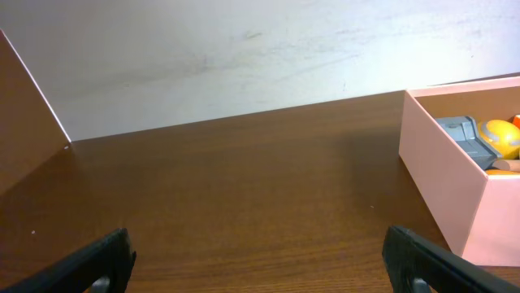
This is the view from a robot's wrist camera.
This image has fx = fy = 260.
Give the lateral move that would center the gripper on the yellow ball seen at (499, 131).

right 28.3 cm

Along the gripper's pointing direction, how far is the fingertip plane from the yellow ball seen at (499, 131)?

about 21.6 cm

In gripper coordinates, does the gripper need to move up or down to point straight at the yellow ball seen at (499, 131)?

down

